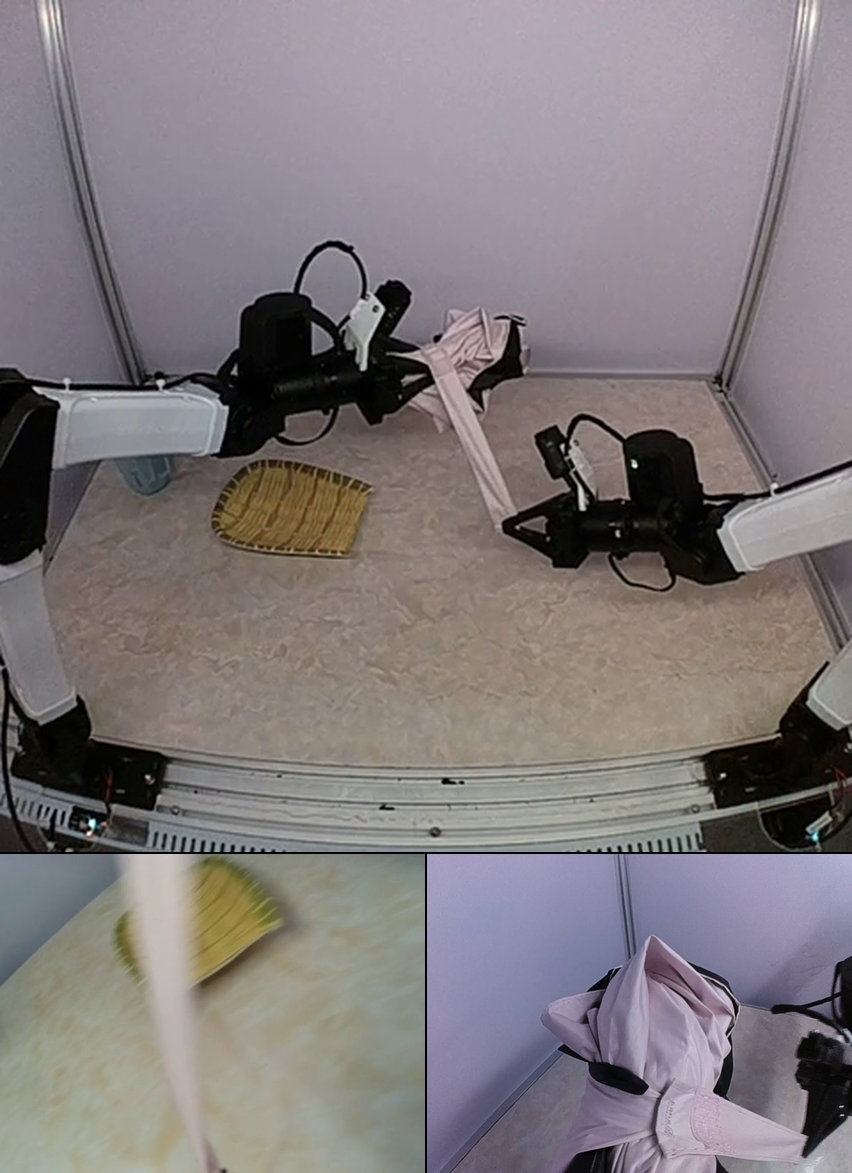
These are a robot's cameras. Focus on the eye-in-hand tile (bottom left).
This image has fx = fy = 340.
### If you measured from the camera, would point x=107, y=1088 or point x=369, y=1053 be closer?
Point x=369, y=1053

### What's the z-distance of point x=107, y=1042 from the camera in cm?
33.6 cm

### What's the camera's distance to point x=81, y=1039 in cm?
36.2 cm

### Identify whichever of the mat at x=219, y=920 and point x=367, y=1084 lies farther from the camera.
The mat at x=219, y=920

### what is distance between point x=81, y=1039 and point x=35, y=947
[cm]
41.7 cm

